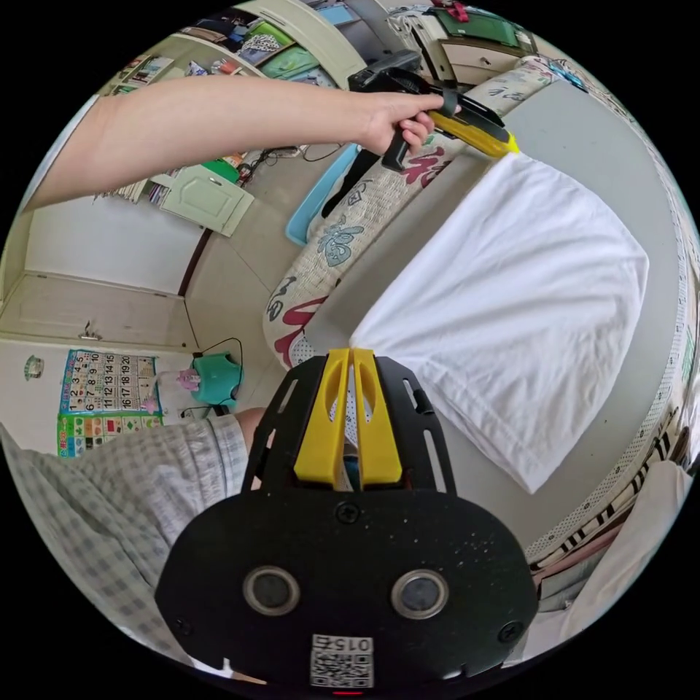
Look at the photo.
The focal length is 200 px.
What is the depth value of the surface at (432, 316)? ~18.5 centimeters
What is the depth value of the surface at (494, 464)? ~16.3 centimeters
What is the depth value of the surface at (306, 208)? ~61.0 centimeters
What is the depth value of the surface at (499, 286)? ~16.8 centimeters
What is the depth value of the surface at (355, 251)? ~26.1 centimeters
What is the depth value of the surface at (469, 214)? ~16.1 centimeters
